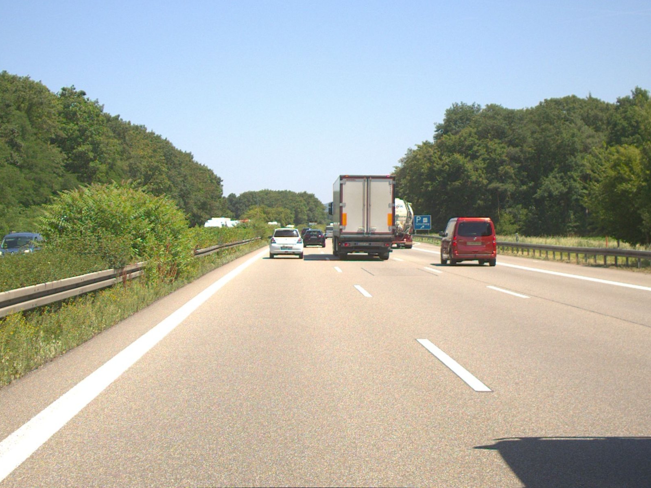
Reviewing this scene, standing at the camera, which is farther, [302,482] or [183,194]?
[183,194]

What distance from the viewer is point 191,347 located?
1722cm

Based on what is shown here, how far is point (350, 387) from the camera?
13099mm

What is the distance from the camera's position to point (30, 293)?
17.5 metres

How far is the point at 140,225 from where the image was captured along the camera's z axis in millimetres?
32241

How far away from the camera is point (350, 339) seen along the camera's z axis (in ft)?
61.7

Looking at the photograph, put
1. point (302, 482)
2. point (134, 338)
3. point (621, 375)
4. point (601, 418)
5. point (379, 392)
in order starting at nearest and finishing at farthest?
point (302, 482) → point (601, 418) → point (379, 392) → point (621, 375) → point (134, 338)

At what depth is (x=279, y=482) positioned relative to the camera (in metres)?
8.25

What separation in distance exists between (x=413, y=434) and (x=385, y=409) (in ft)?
4.33

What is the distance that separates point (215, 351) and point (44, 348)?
6.84 ft

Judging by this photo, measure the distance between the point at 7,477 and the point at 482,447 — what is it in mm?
3279

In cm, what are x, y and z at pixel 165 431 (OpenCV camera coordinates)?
(-118, 137, 1028)

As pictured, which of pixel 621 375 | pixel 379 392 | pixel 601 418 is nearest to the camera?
pixel 601 418

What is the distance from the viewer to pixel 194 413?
36.7ft

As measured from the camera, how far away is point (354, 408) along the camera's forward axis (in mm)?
11670

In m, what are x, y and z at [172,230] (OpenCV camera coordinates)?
(-3.87, -0.34, 35.14)

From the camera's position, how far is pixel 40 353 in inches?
606

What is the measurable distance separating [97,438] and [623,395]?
5.16 meters

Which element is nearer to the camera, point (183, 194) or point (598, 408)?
point (598, 408)

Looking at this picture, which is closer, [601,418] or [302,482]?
[302,482]

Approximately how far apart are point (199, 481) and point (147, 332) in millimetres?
11424

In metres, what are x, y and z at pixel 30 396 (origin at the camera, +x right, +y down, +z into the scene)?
(-2.60, 1.34, 12.25)

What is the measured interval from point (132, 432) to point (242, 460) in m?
1.40
